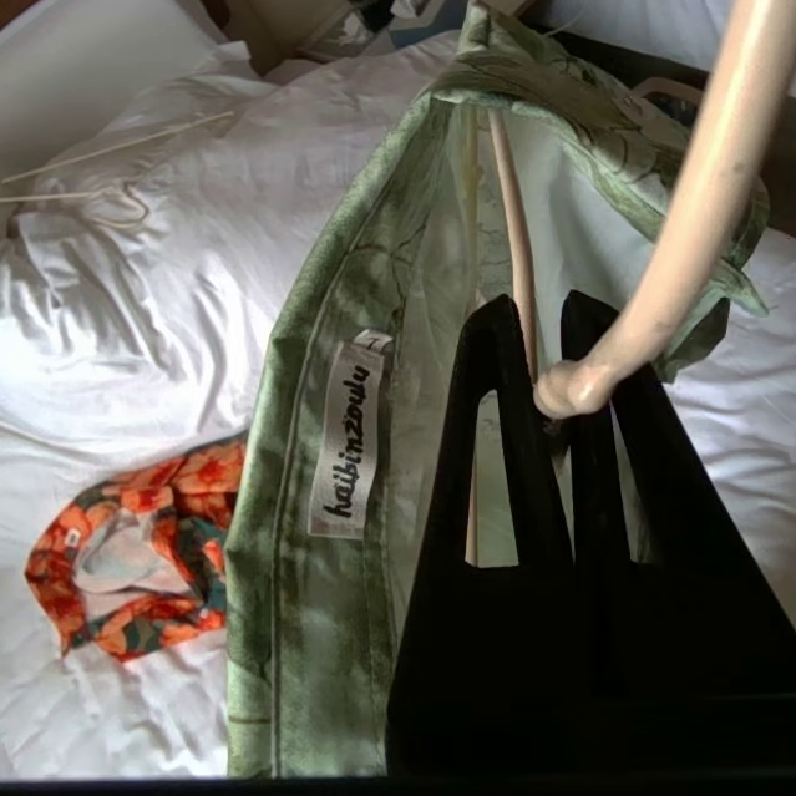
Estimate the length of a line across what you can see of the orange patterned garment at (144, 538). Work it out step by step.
Actual size ≈ 22.8 cm
Opposite edges: (123, 475), (180, 642)
Size in pixels = √((180 − 123)² + (642 − 475)²) = 176 px
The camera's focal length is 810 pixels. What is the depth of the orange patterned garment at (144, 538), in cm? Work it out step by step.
Distance = focal length × actual size ÷ size in pixels = 810 × 22.8 ÷ 176 = 104.9 cm
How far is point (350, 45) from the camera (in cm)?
189.5
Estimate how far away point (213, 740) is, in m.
0.934
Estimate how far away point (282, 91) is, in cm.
119.4
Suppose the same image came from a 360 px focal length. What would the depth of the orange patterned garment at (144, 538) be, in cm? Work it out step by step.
Distance = focal length × actual size ÷ size in pixels = 360 × 22.8 ÷ 176 = 46.6 cm
